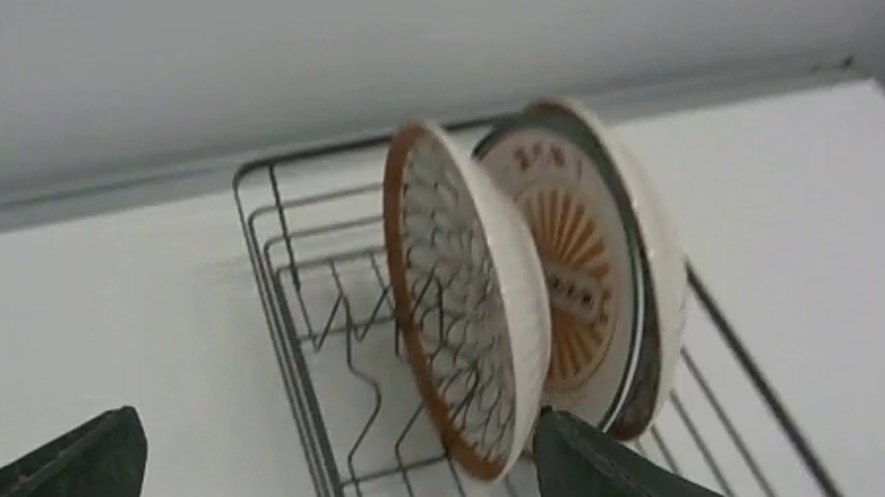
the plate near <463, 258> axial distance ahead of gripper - 10 in.
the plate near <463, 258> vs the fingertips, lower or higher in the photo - Higher.
